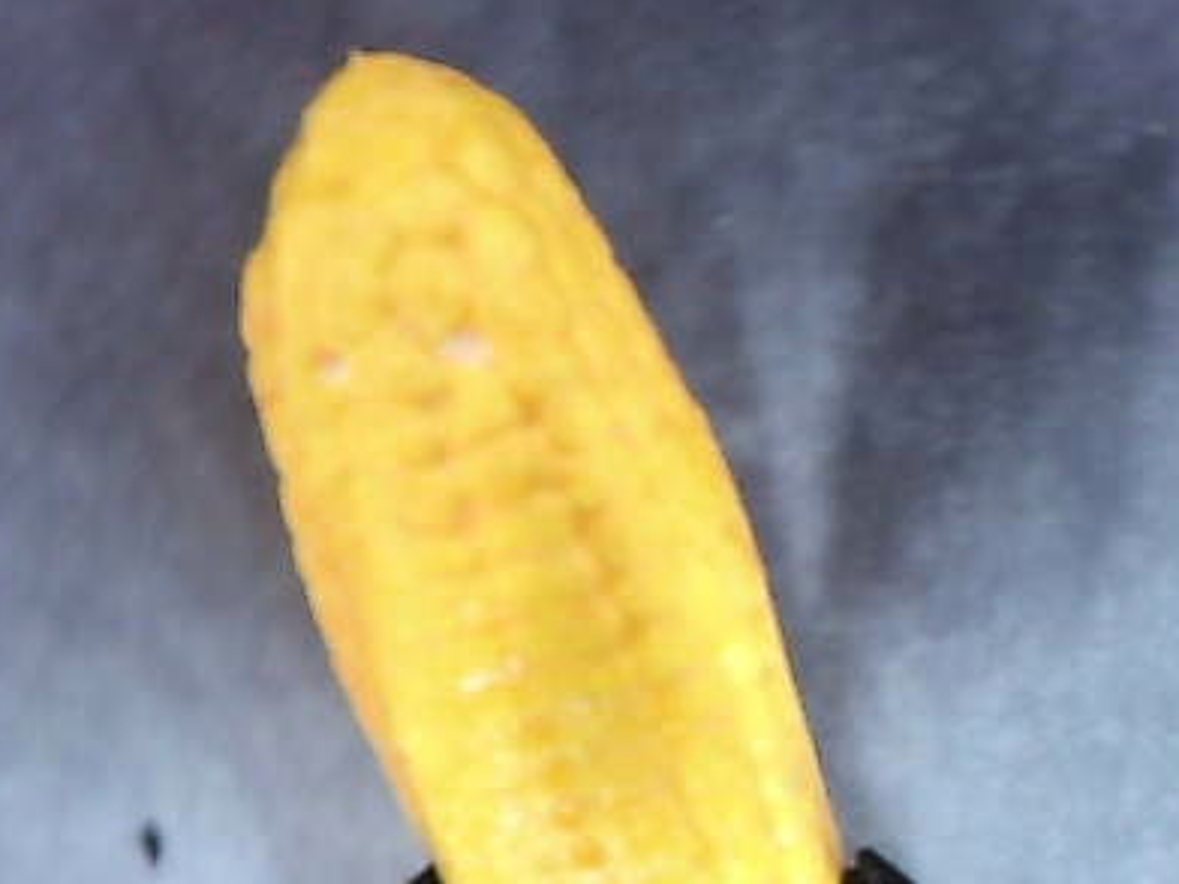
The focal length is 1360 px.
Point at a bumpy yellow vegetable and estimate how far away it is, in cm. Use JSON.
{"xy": [527, 557], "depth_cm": 10.3}
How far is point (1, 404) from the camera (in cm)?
12.8
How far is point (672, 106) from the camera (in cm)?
12.9
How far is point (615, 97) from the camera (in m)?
0.128
